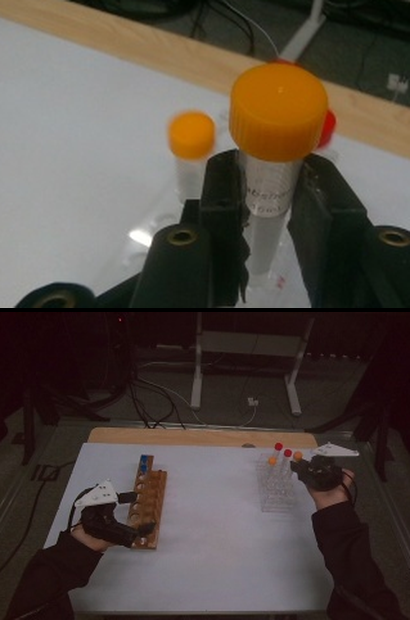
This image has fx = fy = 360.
Quick one: the orange screw cap @ (277,114) nearer the lens than point (369,40)?

Yes.

Please tell me whether point (8,15) or point (224,68) is farther from the camera.

Point (8,15).

At what distance from the camera does point (384,175) appear? No need to be exact. Say it as you would aloud.

Two hundred eighty-eight millimetres.

So how far is point (384,175) from the orange screw cap @ (277,114)? No need to be exact. Say it as you would aloud.

Two hundred sixty-nine millimetres.

Check whether the distance from the camera to point (78,43) is below 200 millimetres.

No.

For this image, is point (167,173) less than 500 millimetres away from the camera?

Yes.

